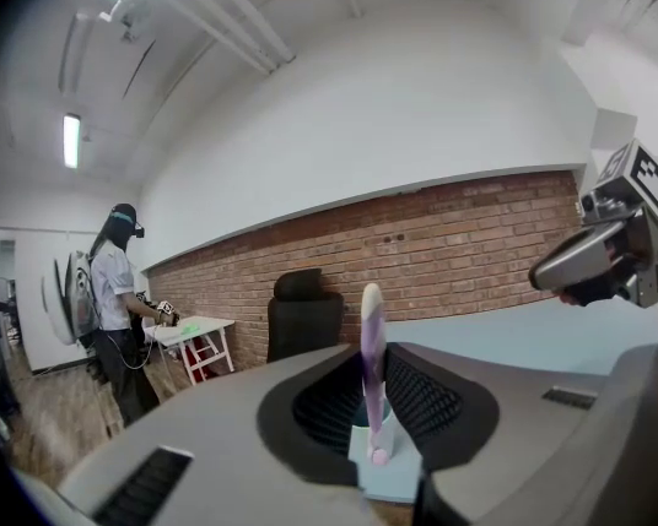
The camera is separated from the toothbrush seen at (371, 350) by 96 mm.
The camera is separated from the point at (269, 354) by 999 mm.
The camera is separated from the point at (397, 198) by 863 mm.
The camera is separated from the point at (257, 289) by 1315 mm.
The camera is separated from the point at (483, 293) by 694 mm.
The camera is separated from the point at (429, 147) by 651 mm.
